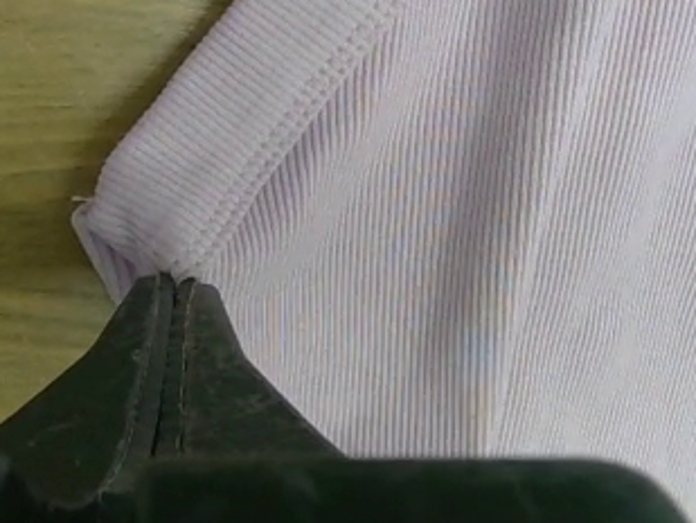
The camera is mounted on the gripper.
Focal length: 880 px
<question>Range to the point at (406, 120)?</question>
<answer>168 mm</answer>
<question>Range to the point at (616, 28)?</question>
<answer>176 mm</answer>
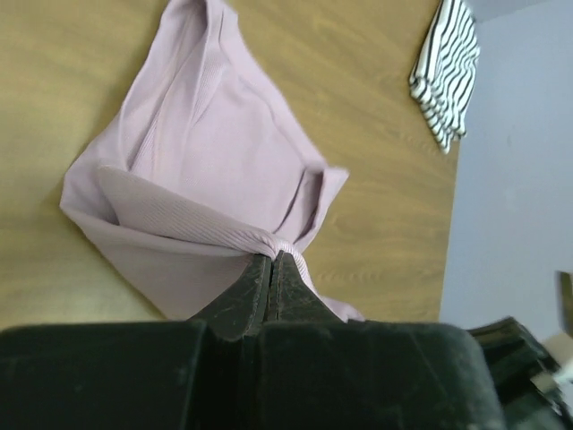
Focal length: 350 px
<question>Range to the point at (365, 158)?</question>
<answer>464 mm</answer>
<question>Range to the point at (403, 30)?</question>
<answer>509 mm</answer>
